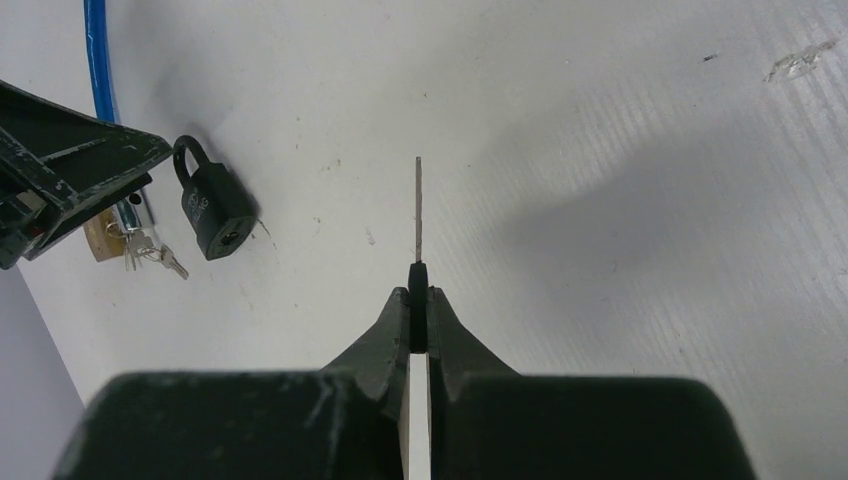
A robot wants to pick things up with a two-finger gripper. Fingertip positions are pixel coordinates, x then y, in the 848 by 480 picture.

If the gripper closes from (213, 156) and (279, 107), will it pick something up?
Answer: No

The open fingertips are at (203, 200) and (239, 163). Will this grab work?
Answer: Yes

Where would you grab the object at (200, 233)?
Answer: [[213, 147], [226, 261]]

